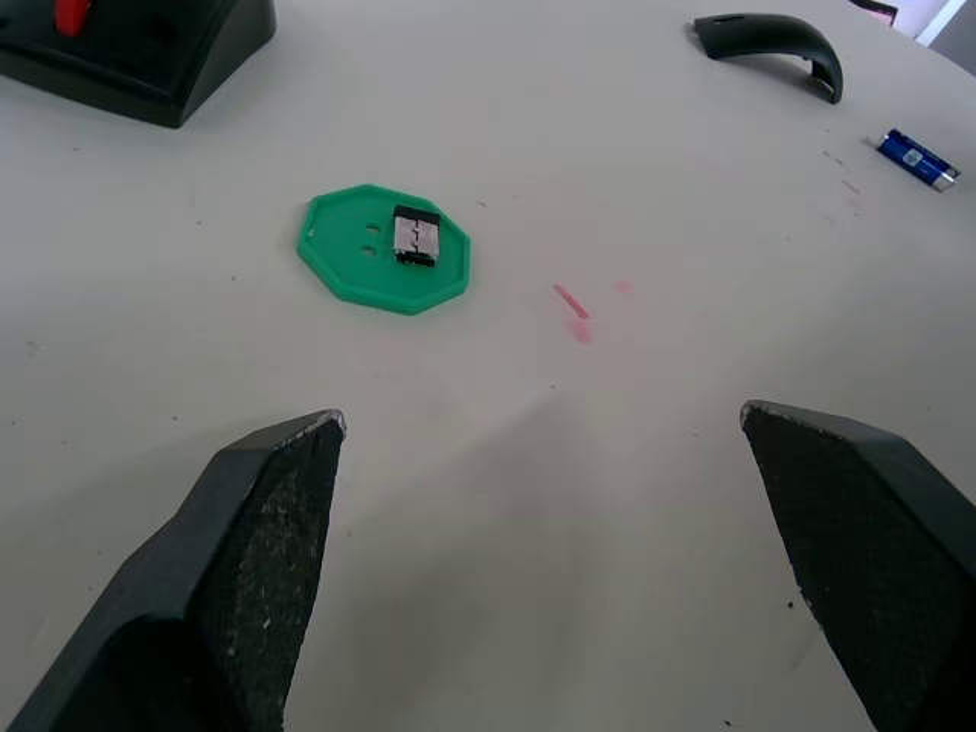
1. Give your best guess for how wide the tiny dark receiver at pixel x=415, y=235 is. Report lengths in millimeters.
12mm
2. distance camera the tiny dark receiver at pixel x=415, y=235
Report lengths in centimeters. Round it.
16cm
